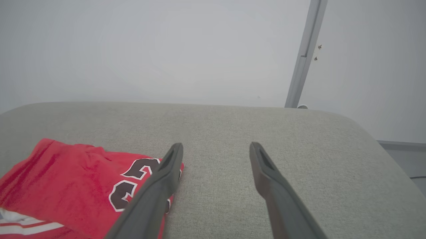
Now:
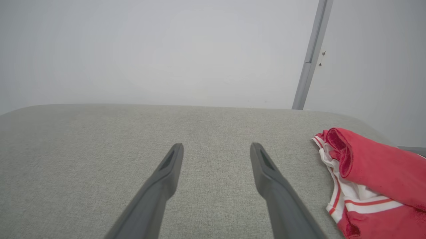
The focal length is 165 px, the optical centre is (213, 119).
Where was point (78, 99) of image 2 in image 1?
[74, 95]
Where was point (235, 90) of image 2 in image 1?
[228, 86]
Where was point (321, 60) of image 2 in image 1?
[317, 54]
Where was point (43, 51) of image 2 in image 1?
[36, 49]
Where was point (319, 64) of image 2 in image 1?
[315, 58]
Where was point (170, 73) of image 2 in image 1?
[161, 70]
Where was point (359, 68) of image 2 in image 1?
[357, 62]
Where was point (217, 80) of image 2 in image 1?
[209, 76]
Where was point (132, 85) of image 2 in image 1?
[125, 82]
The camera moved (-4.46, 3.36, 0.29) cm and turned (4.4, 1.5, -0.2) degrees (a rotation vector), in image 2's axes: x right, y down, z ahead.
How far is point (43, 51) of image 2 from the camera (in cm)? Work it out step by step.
Match in image 1: (36, 49)
Lens distortion: too large to triangulate
Estimated depth ≈ 57.4 cm
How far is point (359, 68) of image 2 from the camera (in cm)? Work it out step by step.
Match in image 1: (357, 62)
Lens distortion: too large to triangulate
Estimated depth ≈ 60.8 cm
